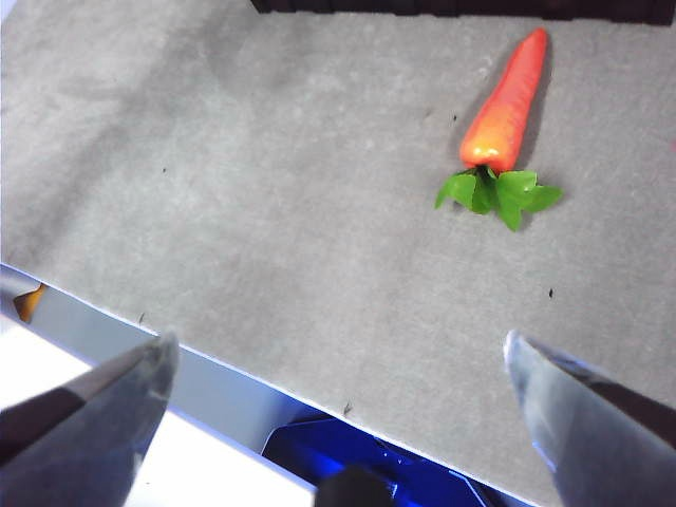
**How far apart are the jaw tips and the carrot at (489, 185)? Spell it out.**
Two hundred forty-two millimetres.

